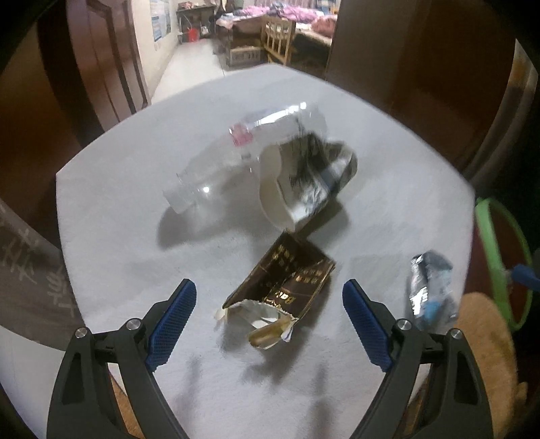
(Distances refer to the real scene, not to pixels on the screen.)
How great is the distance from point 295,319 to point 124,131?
0.35 meters

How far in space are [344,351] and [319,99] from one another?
37.1 cm

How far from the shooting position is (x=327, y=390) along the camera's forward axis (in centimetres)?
11.7

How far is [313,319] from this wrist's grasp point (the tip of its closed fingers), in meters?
0.05

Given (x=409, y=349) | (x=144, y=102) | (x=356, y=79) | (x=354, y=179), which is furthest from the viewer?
(x=144, y=102)

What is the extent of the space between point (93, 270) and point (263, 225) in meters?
0.18

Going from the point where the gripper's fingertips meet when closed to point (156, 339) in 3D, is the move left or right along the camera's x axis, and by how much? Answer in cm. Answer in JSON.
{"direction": "left", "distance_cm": 4.3}

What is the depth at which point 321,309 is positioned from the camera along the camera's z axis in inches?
5.86

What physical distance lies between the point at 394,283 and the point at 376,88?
737 mm

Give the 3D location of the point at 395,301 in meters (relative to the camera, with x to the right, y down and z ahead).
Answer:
(0.114, 0.066, 0.153)

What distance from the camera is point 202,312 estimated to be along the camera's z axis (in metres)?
0.14

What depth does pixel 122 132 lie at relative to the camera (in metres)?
0.24

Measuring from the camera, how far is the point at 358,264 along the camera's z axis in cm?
16.9

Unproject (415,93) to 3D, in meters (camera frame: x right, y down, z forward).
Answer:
(0.430, -0.396, 0.395)

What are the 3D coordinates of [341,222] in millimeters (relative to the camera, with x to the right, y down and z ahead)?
(68, -6, 189)

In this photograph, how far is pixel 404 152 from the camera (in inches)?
10.27

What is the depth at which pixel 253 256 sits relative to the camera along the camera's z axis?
0.17 meters

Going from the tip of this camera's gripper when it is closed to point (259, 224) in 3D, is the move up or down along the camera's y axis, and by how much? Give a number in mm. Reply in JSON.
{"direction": "up", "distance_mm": 38}

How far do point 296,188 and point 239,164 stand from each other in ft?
0.27

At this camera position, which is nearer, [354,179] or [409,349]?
[409,349]

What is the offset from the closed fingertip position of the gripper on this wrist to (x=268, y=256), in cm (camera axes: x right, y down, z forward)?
(-0.1, -1.6, 1.0)

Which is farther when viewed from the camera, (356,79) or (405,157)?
(356,79)

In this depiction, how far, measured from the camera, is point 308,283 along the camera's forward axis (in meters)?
0.14

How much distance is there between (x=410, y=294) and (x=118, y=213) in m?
0.30

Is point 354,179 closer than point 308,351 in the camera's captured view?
No

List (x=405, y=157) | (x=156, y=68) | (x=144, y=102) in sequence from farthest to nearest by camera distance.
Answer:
(x=156, y=68), (x=144, y=102), (x=405, y=157)

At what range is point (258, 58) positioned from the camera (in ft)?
4.53
